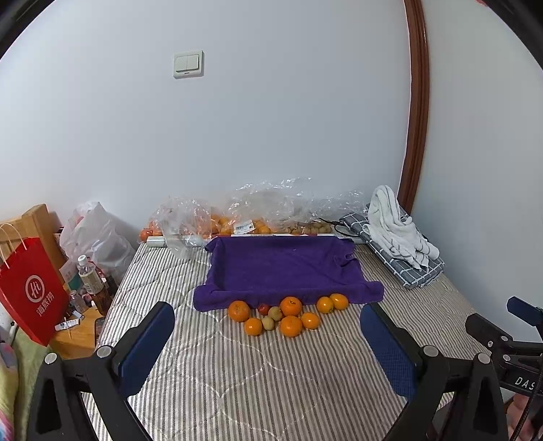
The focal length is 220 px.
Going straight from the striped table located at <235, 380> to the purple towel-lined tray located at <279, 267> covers 11.7 inches.
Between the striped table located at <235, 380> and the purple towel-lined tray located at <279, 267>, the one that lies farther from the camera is the purple towel-lined tray.
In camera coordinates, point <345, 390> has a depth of 10.2 inches.
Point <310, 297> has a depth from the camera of 16.8 inches.
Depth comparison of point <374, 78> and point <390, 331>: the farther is point <374, 78>.
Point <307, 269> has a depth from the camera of 20.7 inches.
